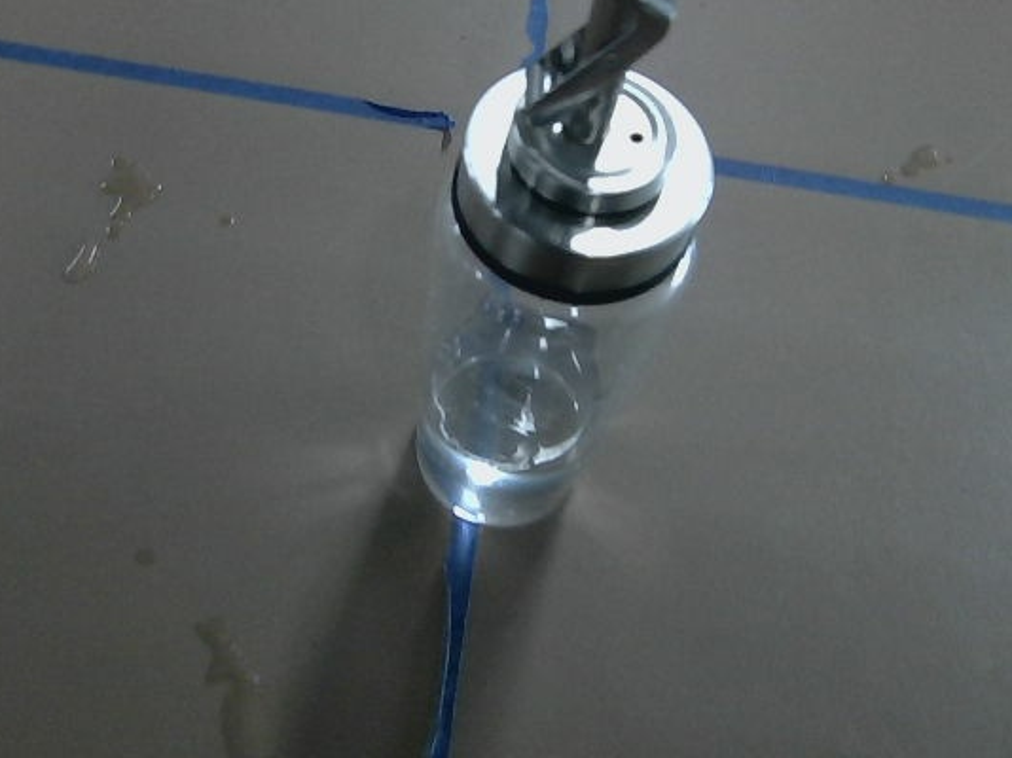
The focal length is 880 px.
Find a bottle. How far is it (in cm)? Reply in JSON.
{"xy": [575, 207], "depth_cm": 16.9}
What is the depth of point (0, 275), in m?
0.332
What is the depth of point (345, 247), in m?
0.352
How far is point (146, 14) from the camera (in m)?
0.401
